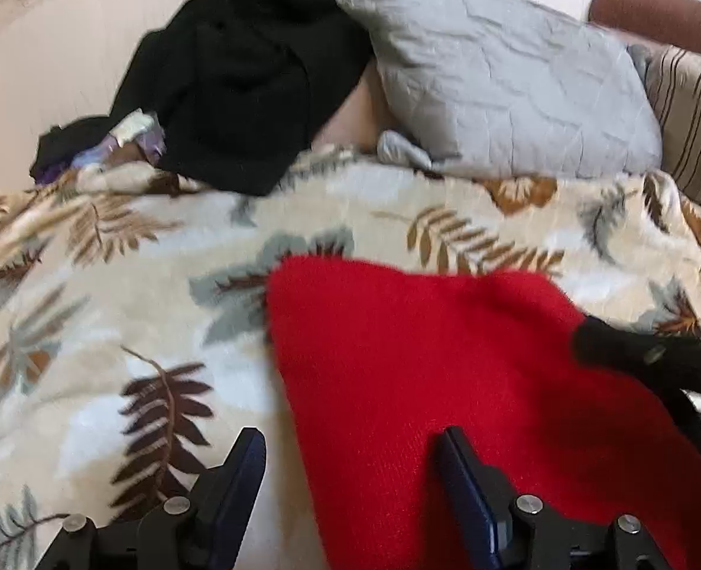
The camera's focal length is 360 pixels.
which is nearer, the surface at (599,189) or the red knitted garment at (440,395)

red knitted garment at (440,395)

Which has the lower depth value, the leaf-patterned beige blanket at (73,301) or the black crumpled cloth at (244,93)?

leaf-patterned beige blanket

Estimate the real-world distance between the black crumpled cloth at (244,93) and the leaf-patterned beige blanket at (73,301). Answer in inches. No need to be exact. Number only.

13

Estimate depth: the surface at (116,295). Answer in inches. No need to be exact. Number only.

11

